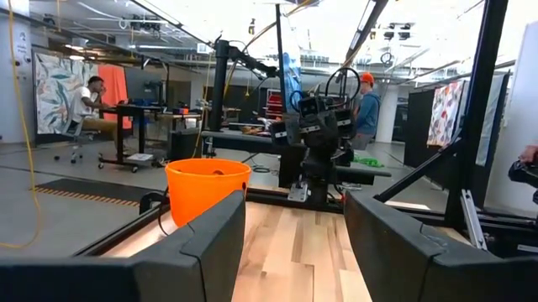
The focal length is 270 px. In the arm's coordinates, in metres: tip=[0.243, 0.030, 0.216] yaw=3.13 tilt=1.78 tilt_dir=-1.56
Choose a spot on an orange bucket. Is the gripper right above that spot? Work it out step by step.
Orange bucket: pixel (204, 179)
Going straight down, the gripper lands: below the image
Gap right in the image ≈ -0.131 m
Gap up in the image ≈ 0.396 m
Image right, in the arm's axes = (cos(yaw), sin(yaw)) = (cos(3.13), sin(3.13)) = (-1.000, 0.012)
Image up, in the arm's axes = (-sin(yaw), cos(yaw)) = (-0.012, -1.000)
Move = gap right × image right + gap up × image up = -0.131 × (-1.000, 0.012) + 0.396 × (-0.012, -1.000) = (0.126, -0.398) m
New position = tip + move = (0.243, 0.030) + (0.126, -0.398) = (0.369, -0.368) m
Length of the move = √(0.126² + (-0.398)²) = 0.417 m
Lined up (within 0.02 m)? 0.417 ≥ 0.02, so no
